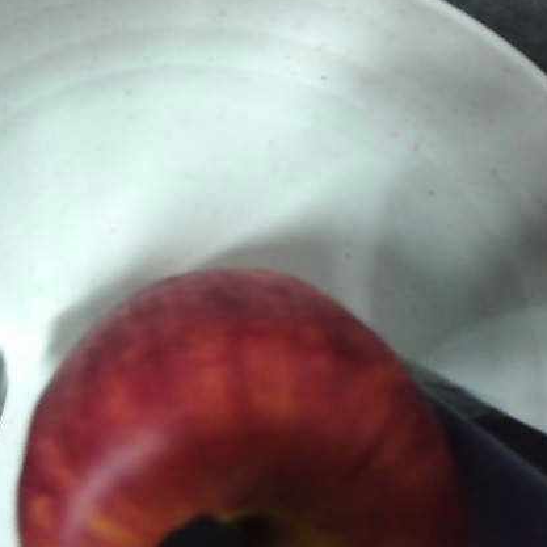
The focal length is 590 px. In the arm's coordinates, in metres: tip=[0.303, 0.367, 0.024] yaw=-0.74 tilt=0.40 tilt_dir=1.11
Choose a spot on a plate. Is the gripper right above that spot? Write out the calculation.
Plate: at (116, 117)
Spot straight below the gripper: (194, 368)
Gap right in the image: about -0.018 m
Gap up in the image: about 0.057 m
Image right, in the arm's axes = (cos(yaw), sin(yaw)) = (cos(-0.74), sin(-0.74)) = (0.738, -0.674)
Image up, in the arm's axes = (-sin(yaw), cos(yaw)) = (0.674, 0.738)
Move = gap right * image right + gap up * image up = -0.018 * (0.738, -0.674) + 0.057 * (0.674, 0.738) = (0.025, 0.054) m
Target = tip + move = (0.303, 0.367) + (0.025, 0.054) = (0.328, 0.421) m
Length of the move = sqrt(0.025^2 + 0.054^2) = 0.060 m
Lined up (within 0.02 m)? 0.060 >= 0.02, so no
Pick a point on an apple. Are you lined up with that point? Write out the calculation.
Apple: at (230, 399)
Spot straight below the gripper: (194, 368)
Gap right in the image: about 0.011 m
Gap up in the image: about 0.007 m, after correcting for the viewing angle (in raw pixels, the point is below the landing spot)
Image right, in the arm's axes = (cos(yaw), sin(yaw)) = (cos(-0.74), sin(-0.74)) = (0.738, -0.674)
Image up, in the arm's axes = (-sin(yaw), cos(yaw)) = (0.674, 0.738)
Move = gap right * image right + gap up * image up = 0.011 * (0.738, -0.674) + 0.007 * (0.674, 0.738) = (0.013, -0.002) m
Target = tip + move = (0.303, 0.367) + (0.013, -0.002) = (0.316, 0.365) m
Length of the move = sqrt(0.013^2 + (-0.002)^2) = 0.013 m
Lined up (within 0.02 m)? 0.013 < 0.02, so yes
